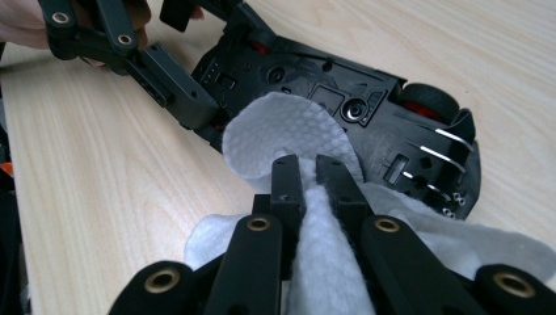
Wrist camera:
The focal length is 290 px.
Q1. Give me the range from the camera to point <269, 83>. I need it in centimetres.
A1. Approximately 14.0cm.

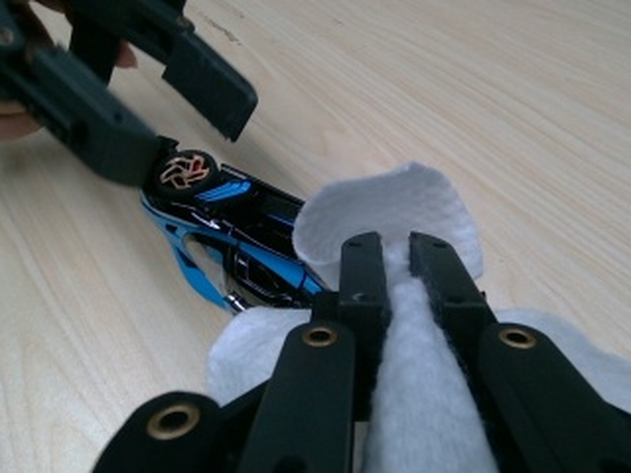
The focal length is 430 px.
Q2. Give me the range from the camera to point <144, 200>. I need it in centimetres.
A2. Approximately 14.9cm.

